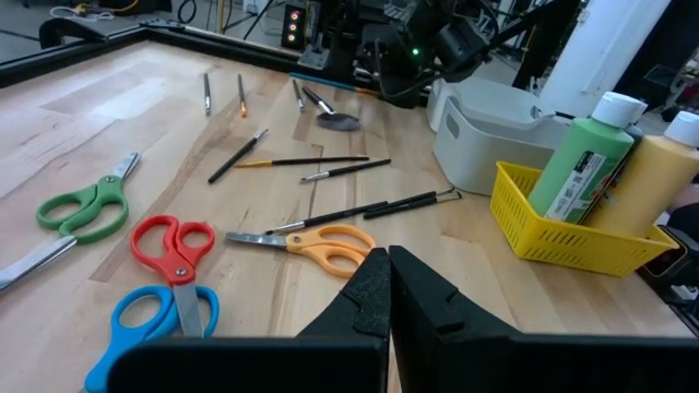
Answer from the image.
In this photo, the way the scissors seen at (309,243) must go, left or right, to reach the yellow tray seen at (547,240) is right.
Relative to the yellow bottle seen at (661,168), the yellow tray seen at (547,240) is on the left in the image.
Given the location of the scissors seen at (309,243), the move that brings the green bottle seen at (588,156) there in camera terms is 237mm left, 73mm down and 8mm back.
